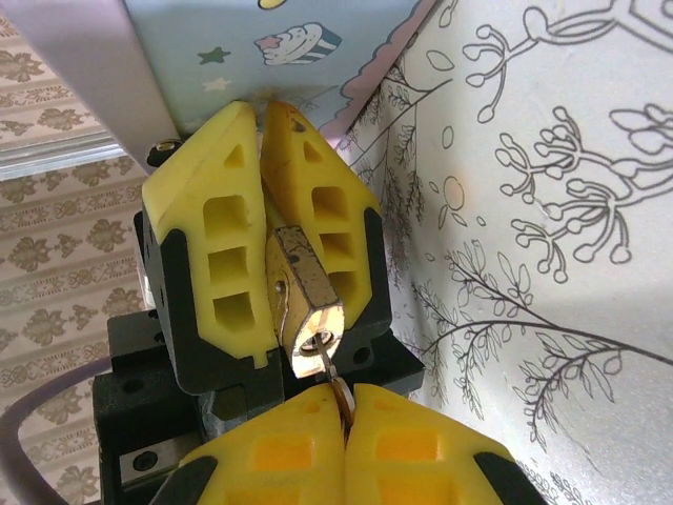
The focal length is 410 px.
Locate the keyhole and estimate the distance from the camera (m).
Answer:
(311, 343), 0.095 m

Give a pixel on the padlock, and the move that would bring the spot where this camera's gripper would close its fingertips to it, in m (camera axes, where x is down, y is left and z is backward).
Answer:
[305, 300], offset (-0.025, 0.008, 0.006)

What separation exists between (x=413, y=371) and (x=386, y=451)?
0.213 feet

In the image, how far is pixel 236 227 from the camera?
10.0 cm

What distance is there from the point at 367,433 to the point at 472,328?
54 millimetres

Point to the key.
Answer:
(337, 379)

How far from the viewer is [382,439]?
0.231 feet

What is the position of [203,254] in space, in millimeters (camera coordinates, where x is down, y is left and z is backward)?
(0, 32, -96)

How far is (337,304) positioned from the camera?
0.088 metres

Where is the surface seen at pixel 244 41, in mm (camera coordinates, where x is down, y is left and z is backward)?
(-42, 19, -82)

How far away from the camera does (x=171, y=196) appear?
9.5cm

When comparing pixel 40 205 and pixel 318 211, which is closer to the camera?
pixel 318 211

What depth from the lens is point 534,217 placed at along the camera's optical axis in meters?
0.078

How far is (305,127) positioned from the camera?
4.18 inches

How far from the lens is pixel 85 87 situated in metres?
0.080

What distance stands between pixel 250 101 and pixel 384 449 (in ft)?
0.290

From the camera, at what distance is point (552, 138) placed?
68mm

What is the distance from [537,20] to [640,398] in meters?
0.063

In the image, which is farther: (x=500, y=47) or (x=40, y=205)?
(x=40, y=205)

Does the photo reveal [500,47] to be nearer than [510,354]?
Yes
